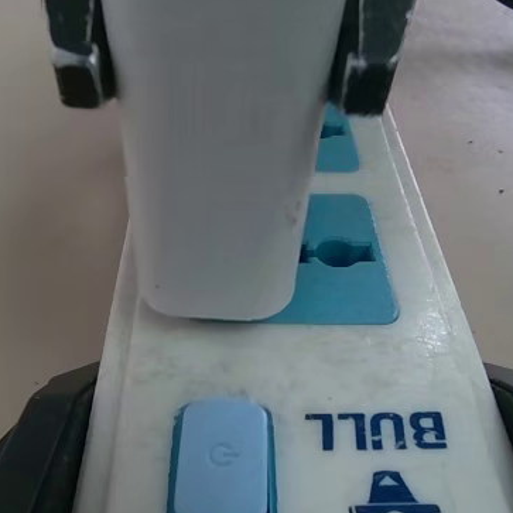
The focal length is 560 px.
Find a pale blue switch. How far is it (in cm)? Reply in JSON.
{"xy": [221, 469], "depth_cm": 7.0}
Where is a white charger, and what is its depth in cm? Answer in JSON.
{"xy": [212, 150], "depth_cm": 6.4}
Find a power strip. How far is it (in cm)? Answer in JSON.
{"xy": [338, 464], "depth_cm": 7.4}
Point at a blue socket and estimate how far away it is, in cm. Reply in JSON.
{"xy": [349, 257], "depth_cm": 10.4}
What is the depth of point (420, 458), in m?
0.074
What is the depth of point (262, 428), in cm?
7.4
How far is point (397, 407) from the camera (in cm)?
8.0
